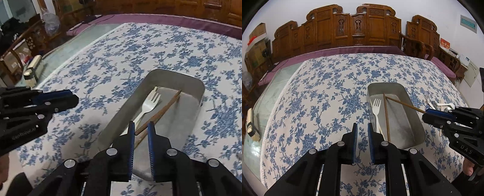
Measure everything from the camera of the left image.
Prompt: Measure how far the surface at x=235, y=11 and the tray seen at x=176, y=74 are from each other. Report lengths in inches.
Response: 42.6 in

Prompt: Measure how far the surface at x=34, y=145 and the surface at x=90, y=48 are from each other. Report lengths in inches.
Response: 18.4 in

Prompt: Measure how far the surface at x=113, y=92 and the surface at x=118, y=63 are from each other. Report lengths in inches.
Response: 5.0 in

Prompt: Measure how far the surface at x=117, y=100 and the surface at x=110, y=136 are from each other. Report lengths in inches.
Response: 4.4 in

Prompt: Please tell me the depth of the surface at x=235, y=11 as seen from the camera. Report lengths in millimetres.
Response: 623 mm

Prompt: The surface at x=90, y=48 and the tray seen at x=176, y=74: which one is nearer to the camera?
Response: the tray seen at x=176, y=74

